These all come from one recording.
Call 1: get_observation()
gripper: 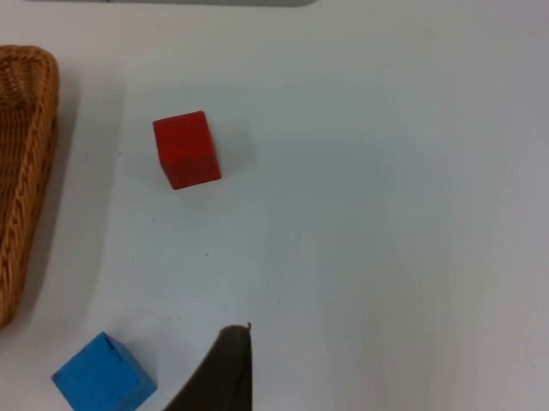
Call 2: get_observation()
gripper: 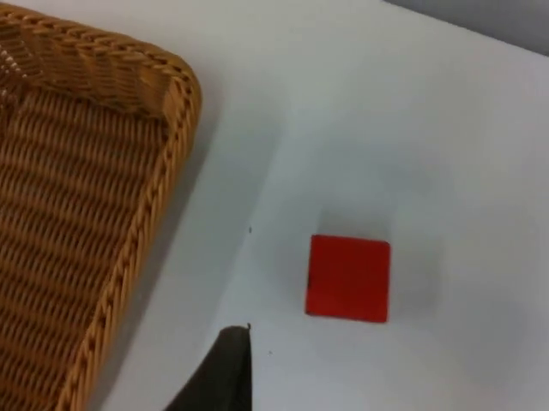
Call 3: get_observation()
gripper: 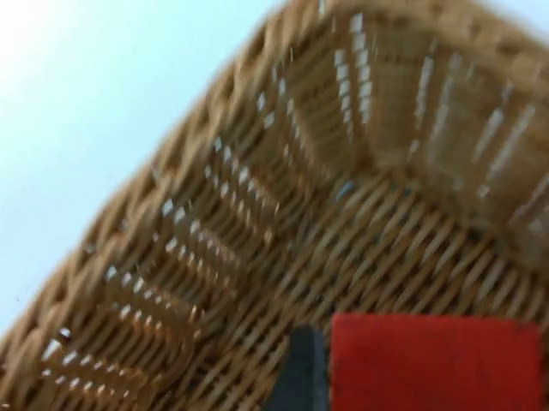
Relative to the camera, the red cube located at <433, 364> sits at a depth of 5in.
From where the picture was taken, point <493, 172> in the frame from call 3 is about 7in away.
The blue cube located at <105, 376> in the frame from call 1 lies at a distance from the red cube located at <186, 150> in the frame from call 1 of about 8in.
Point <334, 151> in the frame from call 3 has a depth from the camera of 7in.
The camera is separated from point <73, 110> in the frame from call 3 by 9in.
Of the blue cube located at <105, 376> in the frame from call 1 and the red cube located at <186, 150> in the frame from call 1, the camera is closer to the blue cube.
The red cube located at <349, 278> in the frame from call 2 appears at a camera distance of 12in.
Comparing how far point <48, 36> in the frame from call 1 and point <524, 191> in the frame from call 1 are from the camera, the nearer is point <524, 191> in the frame from call 1.
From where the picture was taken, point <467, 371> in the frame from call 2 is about 13in away.
